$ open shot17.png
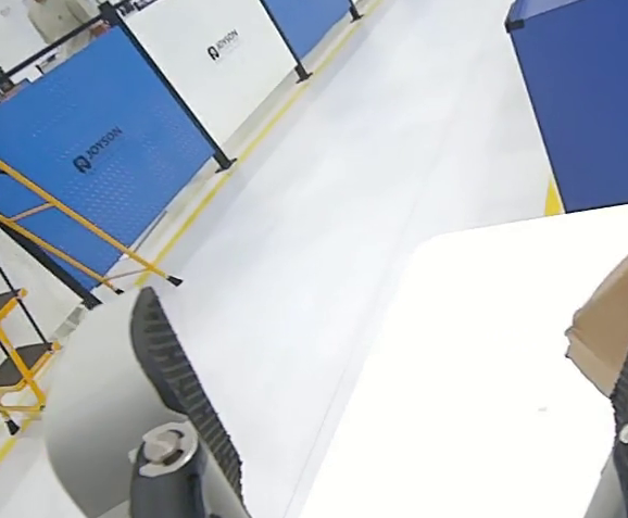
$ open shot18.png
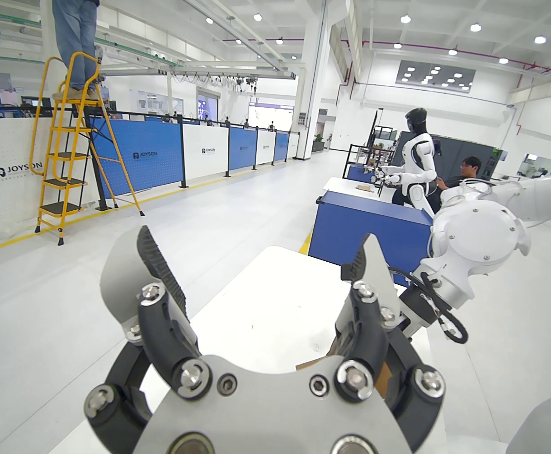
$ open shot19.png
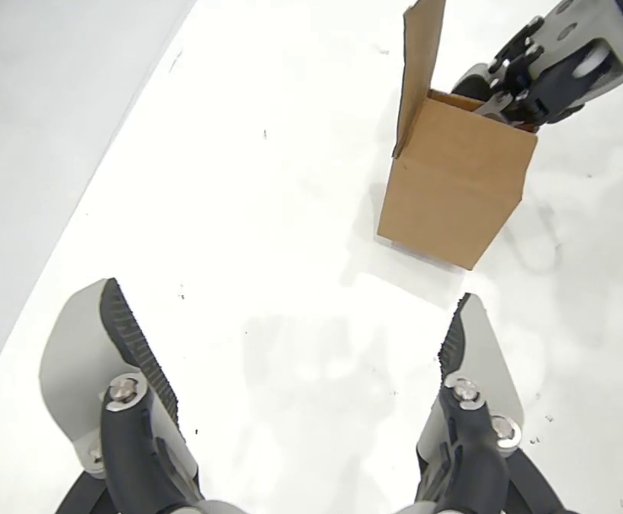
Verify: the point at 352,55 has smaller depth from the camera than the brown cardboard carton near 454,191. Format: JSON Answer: {"estimate": false}
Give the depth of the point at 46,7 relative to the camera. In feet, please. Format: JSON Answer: {"estimate_ft": 5.2}
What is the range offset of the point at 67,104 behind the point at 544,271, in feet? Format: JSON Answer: {"estimate_ft": 3.4}
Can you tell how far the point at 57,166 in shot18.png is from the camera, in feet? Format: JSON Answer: {"estimate_ft": 6.6}
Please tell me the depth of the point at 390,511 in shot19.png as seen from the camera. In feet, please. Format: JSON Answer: {"estimate_ft": 0.8}
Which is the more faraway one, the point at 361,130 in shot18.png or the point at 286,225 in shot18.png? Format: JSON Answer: {"estimate": "point at 361,130 in shot18.png"}
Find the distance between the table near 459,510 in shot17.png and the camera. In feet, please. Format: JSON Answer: {"estimate_ft": 1.4}
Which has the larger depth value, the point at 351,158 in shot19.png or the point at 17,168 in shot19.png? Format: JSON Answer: {"estimate": "point at 17,168 in shot19.png"}
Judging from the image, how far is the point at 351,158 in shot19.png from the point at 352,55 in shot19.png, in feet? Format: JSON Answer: {"estimate_ft": 0.4}
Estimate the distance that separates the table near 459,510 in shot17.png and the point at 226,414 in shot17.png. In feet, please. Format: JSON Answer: {"estimate_ft": 5.1}
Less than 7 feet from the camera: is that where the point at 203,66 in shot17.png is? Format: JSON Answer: {"estimate": false}
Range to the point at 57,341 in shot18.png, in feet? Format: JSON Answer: {"estimate_ft": 3.5}
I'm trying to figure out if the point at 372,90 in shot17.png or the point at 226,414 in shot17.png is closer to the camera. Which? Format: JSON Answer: {"estimate": "point at 226,414 in shot17.png"}
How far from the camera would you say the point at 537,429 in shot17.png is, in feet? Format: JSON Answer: {"estimate_ft": 1.4}
